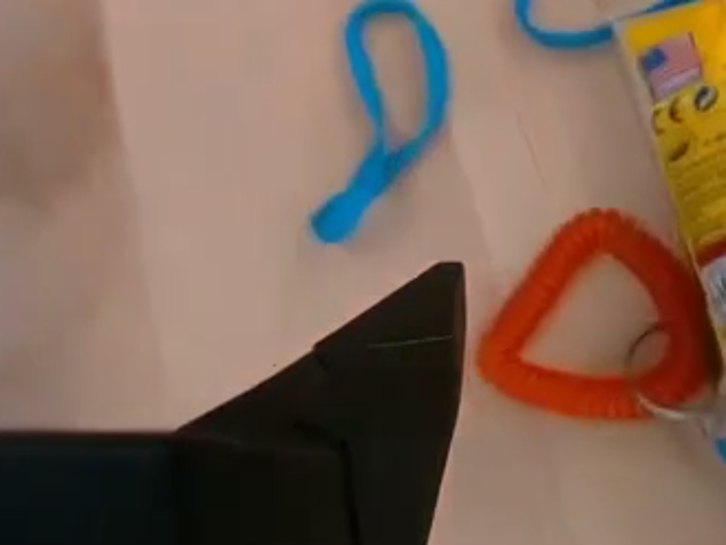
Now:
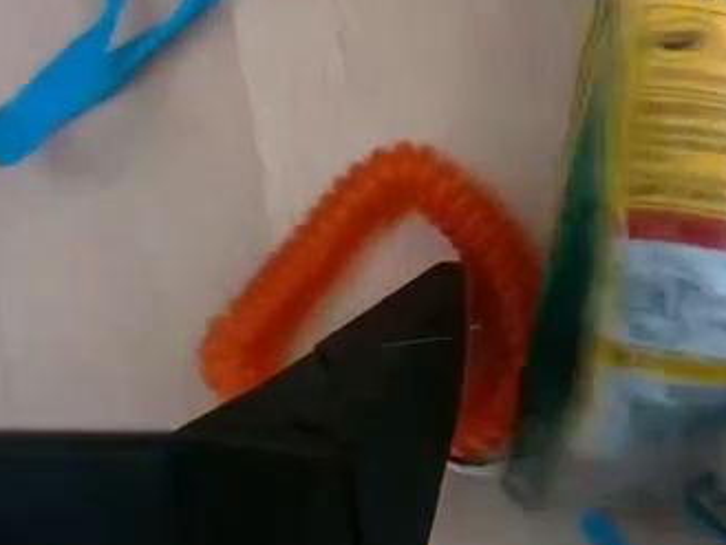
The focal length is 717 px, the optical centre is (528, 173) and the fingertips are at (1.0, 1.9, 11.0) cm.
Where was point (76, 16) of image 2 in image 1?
[355, 143]
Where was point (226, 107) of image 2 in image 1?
[456, 196]
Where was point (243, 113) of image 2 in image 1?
[468, 200]
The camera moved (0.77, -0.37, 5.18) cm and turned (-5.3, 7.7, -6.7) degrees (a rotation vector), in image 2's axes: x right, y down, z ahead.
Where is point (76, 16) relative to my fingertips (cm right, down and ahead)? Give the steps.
Same point in image 1: (355, 143)
Lens distortion: small
With the camera's turn undone = (355, 143) rotated by (5.3, -7.7, 6.7) degrees = (256, 46)
Shift in x = 256 - 76 = 180 px
Pixels from centre = 256 - 528 = -272 px
Depth = (focal length * move right - pixels from centre * move ahead) / shift = (717 * 0.77 - (-272) * 5.18) / 180 = (552.09 - (-1408.96)) / 180 = 1961.05 / 180 = 10.9 cm
Right of the camera = (x - centre x) * depth / focal length = (76 - 528) * 10.9 / 717 = -6.9 cm
Down from the camera = (y - centre y) * depth / focal length = (16 - 173) * 10.9 / 717 = -2.4 cm
From the fingertips = (right, down, depth) - fingertips = (-6.9, -2.4, 10.9) - (1.0, 1.9, 11.0) = (-7.9, -4.3, -0.1) cm
Between the fingers? no
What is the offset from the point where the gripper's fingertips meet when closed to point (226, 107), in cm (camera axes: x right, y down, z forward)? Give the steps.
Same point in image 1: (456, 196)
Lens distortion: small
With the camera's turn undone = (456, 196) rotated by (5.3, -7.7, 6.7) degrees = (358, 115)
Shift in x = 358 - 226 = 132 px
Pixels from centre = 358 - 528 = -170 px
Depth = (focal length * move right - pixels from centre * move ahead) / shift = (717 * 0.77 - (-170) * 5.18) / 132 = (552.09 - (-880.6)) / 132 = 1432.69 / 132 = 10.9 cm
Right of the camera = (x - centre x) * depth / focal length = (226 - 528) * 10.9 / 717 = -4.6 cm
Down from the camera = (y - centre y) * depth / focal length = (107 - 173) * 10.9 / 717 = -1.0 cm
From the fingertips = (right, down, depth) - fingertips = (-4.6, -1.0, 10.9) - (1.0, 1.9, 11.0) = (-5.6, -2.9, -0.1) cm
Between the fingers? no
